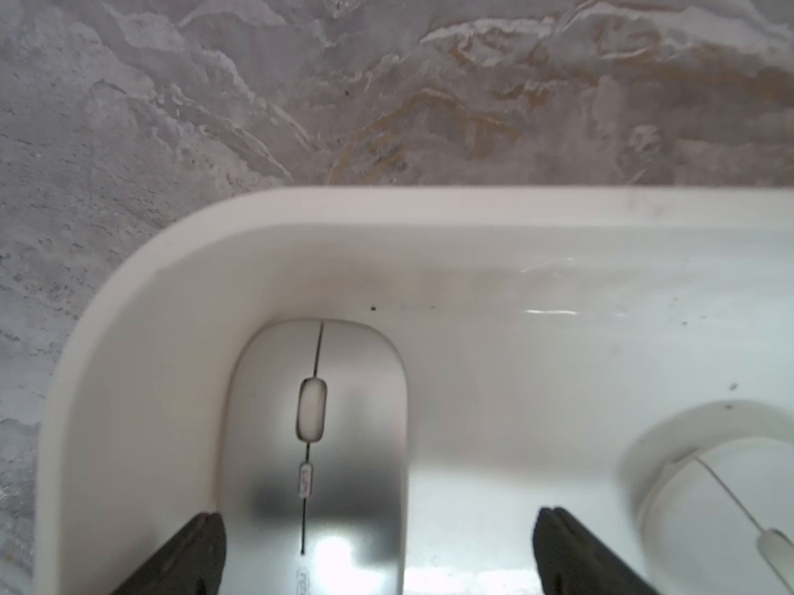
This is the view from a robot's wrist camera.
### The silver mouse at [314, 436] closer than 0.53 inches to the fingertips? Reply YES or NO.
NO

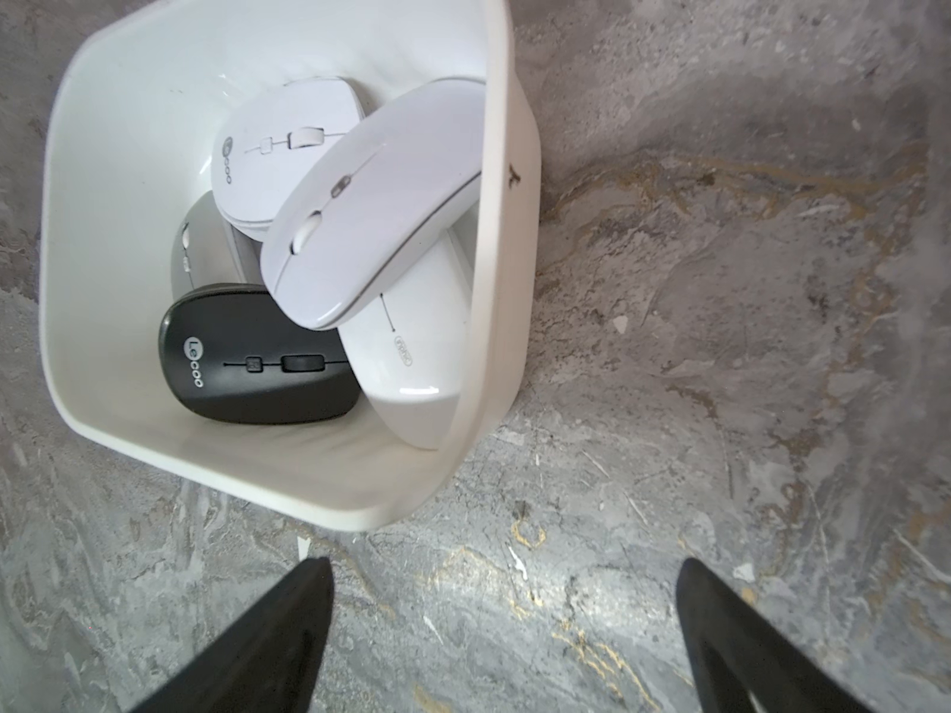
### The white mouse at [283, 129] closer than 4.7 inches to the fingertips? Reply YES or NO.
NO

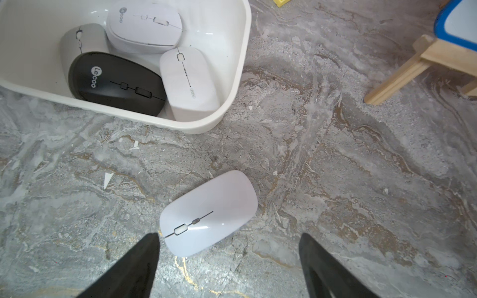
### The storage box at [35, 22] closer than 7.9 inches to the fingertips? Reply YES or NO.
NO

